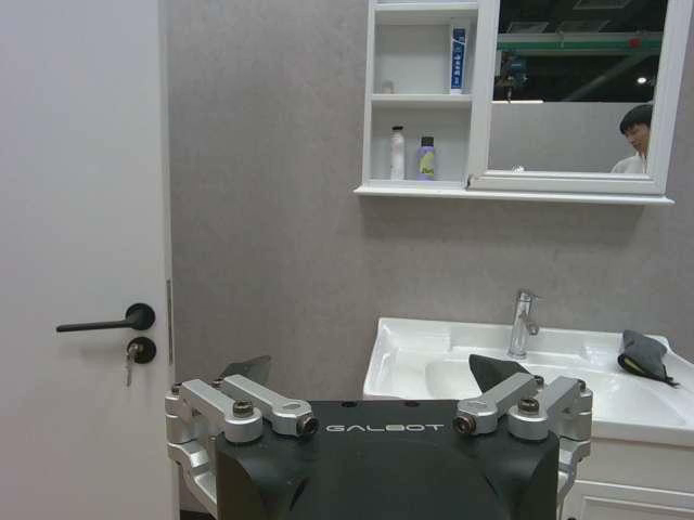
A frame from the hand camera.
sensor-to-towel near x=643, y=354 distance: 31 inches.
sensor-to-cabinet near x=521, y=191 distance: 34 inches.
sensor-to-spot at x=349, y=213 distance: 40 inches.
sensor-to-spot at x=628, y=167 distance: 31 inches.
